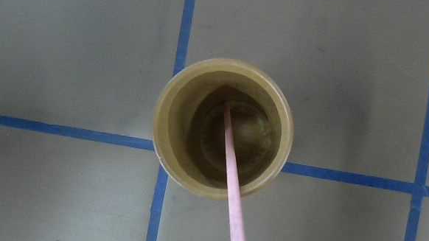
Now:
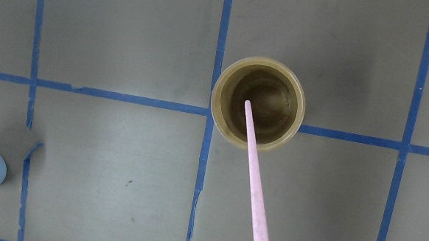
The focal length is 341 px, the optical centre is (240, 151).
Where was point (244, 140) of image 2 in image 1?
[204, 182]
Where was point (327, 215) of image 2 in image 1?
out of view
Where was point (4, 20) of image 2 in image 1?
out of view
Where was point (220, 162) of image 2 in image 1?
[178, 213]
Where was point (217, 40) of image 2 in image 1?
[175, 56]
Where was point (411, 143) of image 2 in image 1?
[427, 184]
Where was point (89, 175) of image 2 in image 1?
[1, 233]
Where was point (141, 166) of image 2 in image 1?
[72, 221]
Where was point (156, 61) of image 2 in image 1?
[96, 82]
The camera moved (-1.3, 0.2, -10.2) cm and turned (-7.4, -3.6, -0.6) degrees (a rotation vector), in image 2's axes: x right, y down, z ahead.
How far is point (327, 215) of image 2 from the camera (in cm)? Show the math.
In image 1: out of view, so can't triangulate
Depth ≈ 43.1 cm
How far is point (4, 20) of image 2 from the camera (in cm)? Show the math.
In image 1: out of view, so can't triangulate
Depth ≈ 45.0 cm
